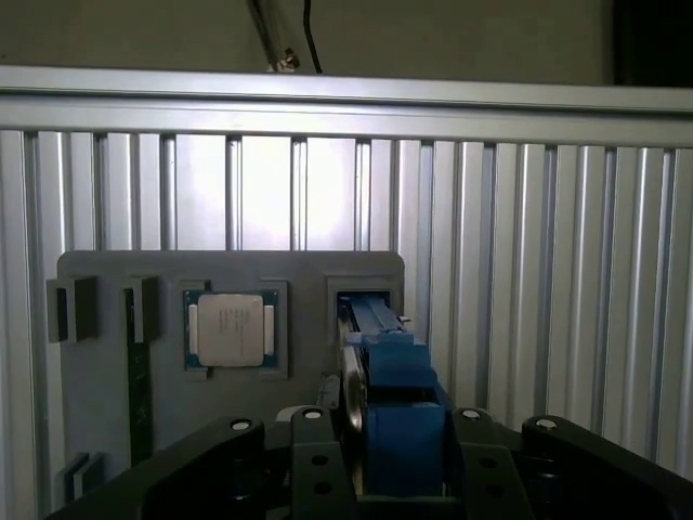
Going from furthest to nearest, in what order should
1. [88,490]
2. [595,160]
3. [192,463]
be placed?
[595,160], [88,490], [192,463]

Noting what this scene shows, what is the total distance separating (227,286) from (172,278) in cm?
3.3

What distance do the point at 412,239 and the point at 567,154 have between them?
0.115 meters

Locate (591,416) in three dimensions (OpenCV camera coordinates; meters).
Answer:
(0.165, 0.103, 0.287)

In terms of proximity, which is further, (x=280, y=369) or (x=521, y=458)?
(x=280, y=369)

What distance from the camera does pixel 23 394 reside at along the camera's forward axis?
262mm

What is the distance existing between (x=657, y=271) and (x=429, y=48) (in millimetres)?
624

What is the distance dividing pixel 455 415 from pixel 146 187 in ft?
0.743

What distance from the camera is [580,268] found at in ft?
0.918

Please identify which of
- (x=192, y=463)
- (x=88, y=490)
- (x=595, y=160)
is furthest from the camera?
(x=595, y=160)

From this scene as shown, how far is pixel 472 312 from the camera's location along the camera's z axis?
0.276 meters

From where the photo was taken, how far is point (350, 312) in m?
0.228

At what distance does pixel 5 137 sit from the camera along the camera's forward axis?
0.824 feet

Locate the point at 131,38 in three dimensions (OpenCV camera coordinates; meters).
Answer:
(-0.381, -0.400, 0.747)

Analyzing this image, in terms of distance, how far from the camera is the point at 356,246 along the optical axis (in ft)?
0.882

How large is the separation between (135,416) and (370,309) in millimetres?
153

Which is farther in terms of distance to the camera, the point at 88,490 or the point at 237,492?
the point at 88,490

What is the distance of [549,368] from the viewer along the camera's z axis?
0.283 metres

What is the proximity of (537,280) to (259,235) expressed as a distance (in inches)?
7.13

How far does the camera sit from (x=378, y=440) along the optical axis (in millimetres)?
113

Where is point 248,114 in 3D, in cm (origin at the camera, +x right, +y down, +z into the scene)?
(-6.0, -9.2, 25.9)

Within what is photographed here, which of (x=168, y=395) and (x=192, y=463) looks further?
(x=168, y=395)

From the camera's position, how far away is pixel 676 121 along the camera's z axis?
10.93 inches
